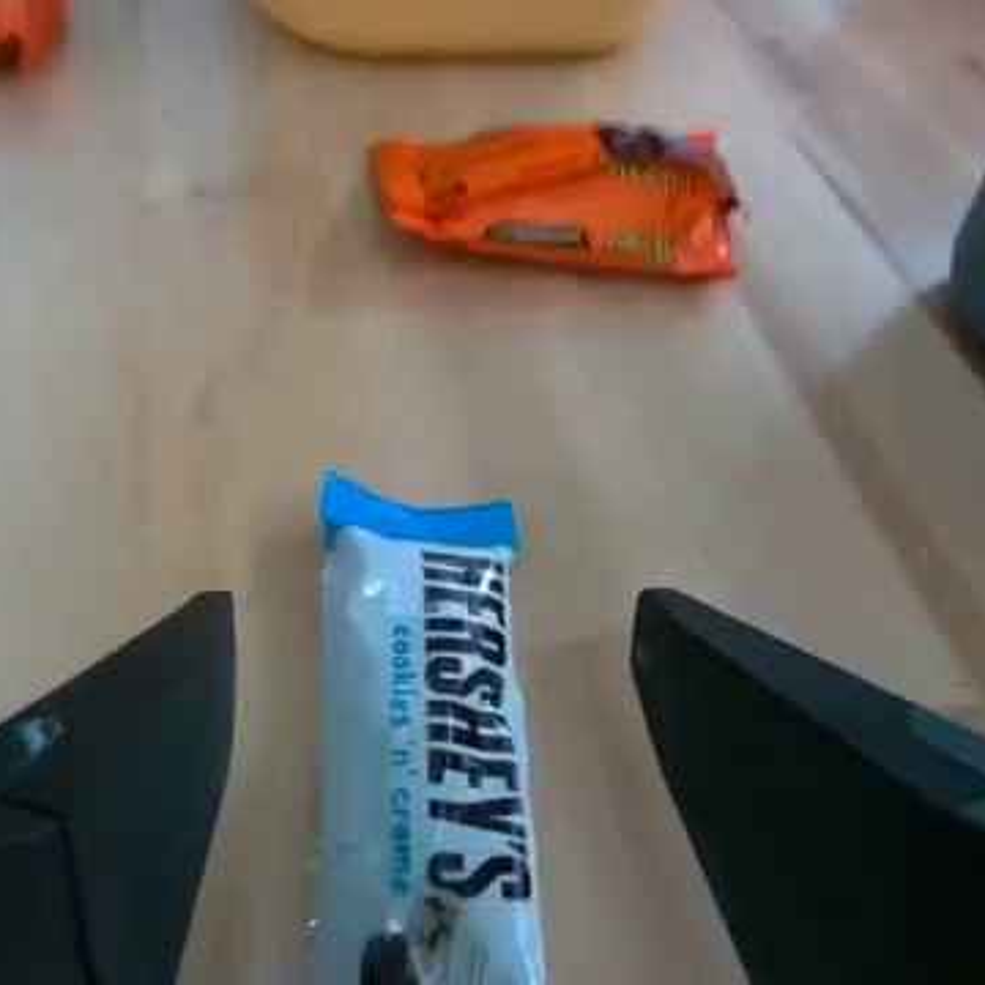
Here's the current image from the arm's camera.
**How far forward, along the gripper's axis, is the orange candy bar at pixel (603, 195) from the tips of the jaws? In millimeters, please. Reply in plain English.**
The gripper's remaining advance to be level with the orange candy bar at pixel (603, 195) is 104 millimeters.

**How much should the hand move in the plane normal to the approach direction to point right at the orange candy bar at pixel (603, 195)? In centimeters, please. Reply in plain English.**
In the end effector's frame, pointing the fingers straight at the orange candy bar at pixel (603, 195) calls for a shift of 3.8 centimeters right and 4.7 centimeters up.

